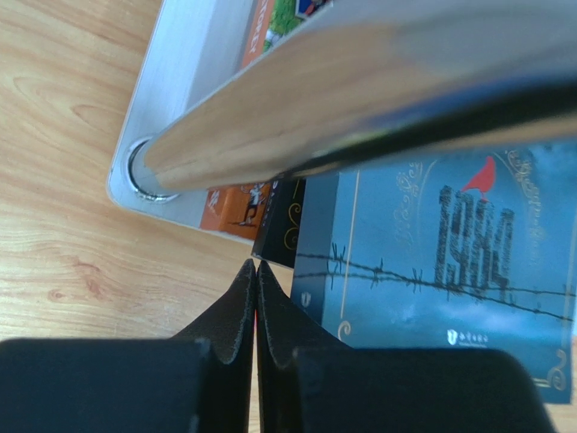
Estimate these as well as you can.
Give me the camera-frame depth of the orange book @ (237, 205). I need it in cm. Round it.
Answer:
15cm
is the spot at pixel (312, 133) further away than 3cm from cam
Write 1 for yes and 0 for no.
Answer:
1
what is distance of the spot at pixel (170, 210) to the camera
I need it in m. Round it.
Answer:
0.18m
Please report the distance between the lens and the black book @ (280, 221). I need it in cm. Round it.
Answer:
14cm
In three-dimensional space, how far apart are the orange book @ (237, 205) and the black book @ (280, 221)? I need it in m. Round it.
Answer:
0.02m
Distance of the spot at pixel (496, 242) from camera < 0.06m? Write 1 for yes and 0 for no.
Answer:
0
